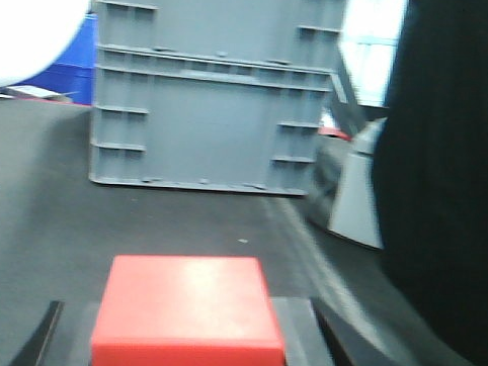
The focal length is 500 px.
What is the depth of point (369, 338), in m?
0.49
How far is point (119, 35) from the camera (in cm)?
78.6
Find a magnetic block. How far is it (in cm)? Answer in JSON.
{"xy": [187, 349], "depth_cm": 8.5}
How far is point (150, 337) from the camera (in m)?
0.09
